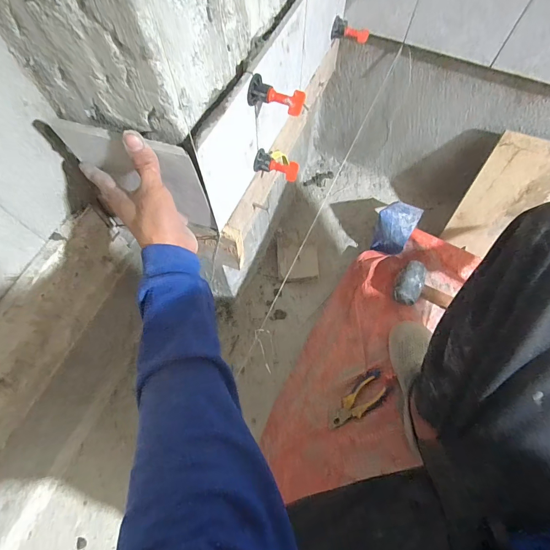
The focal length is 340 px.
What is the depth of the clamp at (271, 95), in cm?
37.5
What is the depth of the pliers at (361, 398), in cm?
72.3
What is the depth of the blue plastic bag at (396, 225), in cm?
82.1
